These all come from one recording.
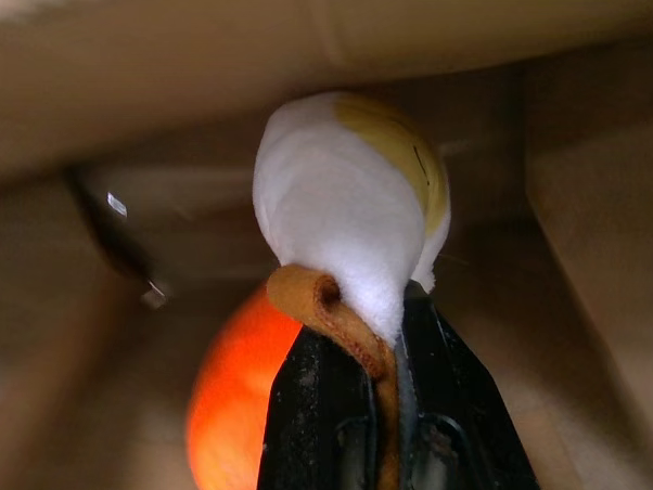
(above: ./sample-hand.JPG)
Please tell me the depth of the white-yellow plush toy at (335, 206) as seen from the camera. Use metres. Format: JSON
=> {"answer_m": 0.079}
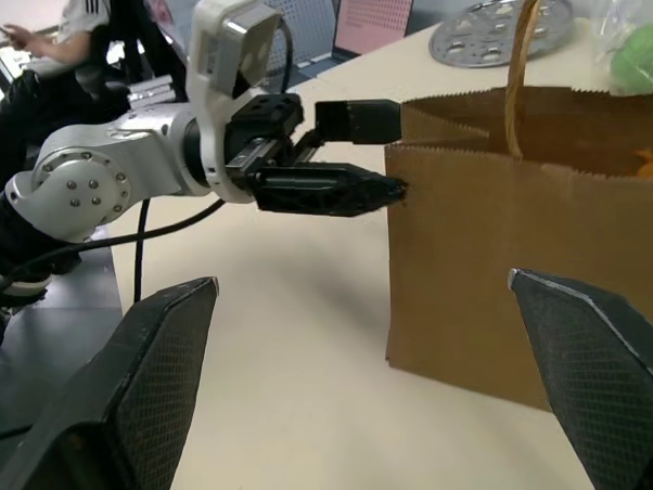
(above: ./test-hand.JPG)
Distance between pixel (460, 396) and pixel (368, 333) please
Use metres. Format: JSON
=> {"answer_m": 0.078}
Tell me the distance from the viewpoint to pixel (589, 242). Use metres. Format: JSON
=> {"answer_m": 0.181}
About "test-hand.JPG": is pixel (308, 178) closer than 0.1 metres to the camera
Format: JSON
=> {"answer": false}
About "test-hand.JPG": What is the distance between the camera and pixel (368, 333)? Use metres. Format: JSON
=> {"answer_m": 0.315}
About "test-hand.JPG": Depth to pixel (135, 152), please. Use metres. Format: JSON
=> {"answer_m": 0.253}
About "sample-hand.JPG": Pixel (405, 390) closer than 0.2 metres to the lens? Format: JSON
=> {"answer": true}
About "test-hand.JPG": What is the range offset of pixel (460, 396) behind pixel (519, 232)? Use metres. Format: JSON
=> {"answer_m": 0.070}
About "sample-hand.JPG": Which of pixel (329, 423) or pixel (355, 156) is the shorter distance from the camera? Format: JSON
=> {"answer": "pixel (329, 423)"}
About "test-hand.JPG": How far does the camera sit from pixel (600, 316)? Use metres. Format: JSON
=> {"answer_m": 0.071}
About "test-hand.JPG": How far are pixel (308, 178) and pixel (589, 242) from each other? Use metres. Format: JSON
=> {"answer_m": 0.129}
